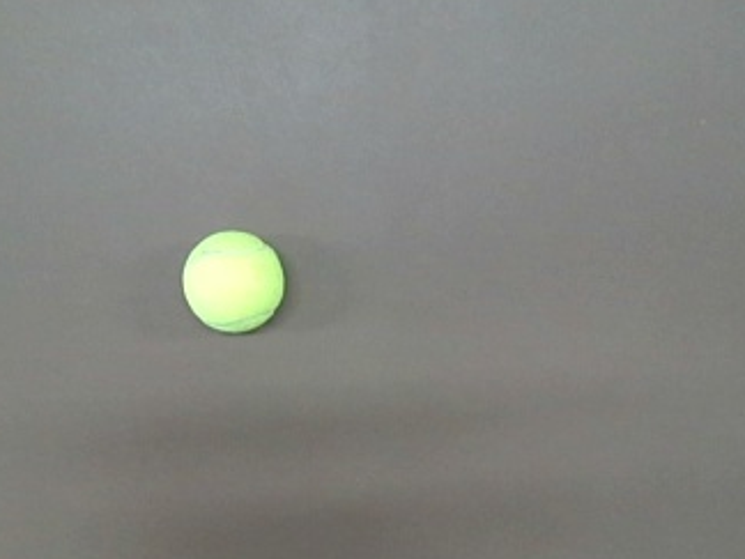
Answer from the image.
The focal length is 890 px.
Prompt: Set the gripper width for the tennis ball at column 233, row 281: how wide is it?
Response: 6.7 centimetres

